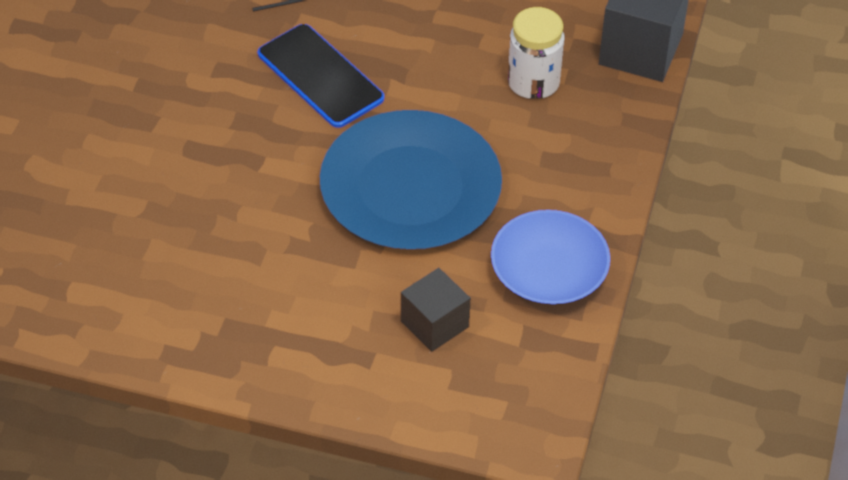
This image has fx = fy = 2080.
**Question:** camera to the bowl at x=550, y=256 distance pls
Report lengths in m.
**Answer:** It's roughly 2.24 metres from the lens.

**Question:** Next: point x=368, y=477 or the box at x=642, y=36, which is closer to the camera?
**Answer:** The box at x=642, y=36, by the look of it.

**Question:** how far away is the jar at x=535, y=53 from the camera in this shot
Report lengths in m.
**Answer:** Somewhere near 2.33 metres.

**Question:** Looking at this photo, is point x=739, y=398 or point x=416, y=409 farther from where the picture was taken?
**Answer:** Point x=739, y=398, I'd say.

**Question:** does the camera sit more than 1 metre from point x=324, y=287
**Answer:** yes

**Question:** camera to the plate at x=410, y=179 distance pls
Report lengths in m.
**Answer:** Around 2.31 metres.

